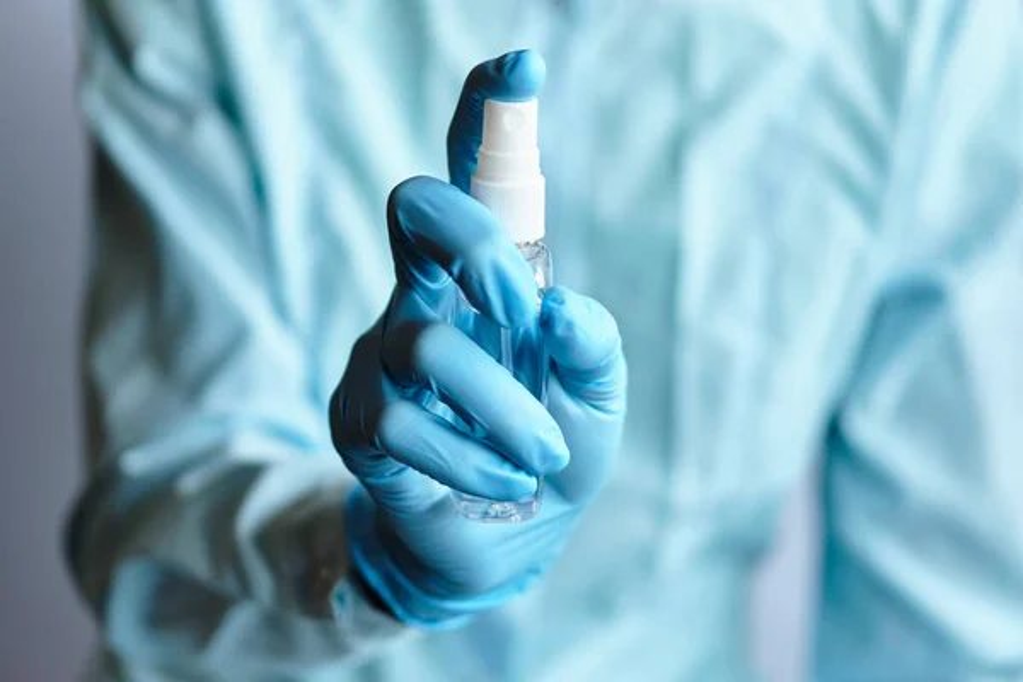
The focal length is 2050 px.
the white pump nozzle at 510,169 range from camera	58.3 cm
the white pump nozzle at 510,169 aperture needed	1.9 cm
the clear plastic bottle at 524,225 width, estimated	2.7 cm
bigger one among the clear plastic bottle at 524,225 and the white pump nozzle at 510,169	the clear plastic bottle
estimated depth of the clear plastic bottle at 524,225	59.5 cm
